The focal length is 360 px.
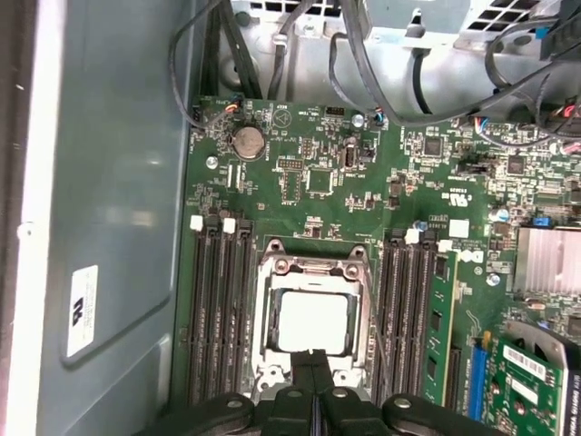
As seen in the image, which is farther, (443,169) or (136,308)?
(443,169)

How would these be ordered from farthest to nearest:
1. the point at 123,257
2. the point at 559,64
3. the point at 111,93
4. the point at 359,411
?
the point at 559,64
the point at 123,257
the point at 111,93
the point at 359,411

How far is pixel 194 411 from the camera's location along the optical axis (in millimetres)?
97

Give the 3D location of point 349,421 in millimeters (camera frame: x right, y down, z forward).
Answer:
(15, 50, 89)

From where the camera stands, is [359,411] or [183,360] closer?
[359,411]

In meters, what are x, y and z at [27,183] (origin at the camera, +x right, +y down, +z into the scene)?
(-0.065, -0.010, 0.089)

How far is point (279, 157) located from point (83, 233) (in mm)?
139

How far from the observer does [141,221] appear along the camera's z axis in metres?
0.177

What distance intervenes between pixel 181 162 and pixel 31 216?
0.486ft

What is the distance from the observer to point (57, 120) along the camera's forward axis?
0.089 metres

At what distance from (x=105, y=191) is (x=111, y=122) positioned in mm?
27

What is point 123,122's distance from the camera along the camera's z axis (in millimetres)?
151

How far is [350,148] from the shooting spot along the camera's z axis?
22.8 cm

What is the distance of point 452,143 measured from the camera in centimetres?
24.1

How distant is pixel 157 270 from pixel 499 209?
0.218m

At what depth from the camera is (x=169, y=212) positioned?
0.219m

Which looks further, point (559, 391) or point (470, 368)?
point (470, 368)

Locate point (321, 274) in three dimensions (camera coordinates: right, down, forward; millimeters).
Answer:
(21, 34, 234)

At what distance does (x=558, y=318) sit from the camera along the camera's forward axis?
0.243 meters

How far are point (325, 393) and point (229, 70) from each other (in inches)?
8.74

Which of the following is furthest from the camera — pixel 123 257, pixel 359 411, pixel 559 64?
pixel 559 64

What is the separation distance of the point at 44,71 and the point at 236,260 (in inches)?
6.47

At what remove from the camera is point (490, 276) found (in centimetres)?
24.1
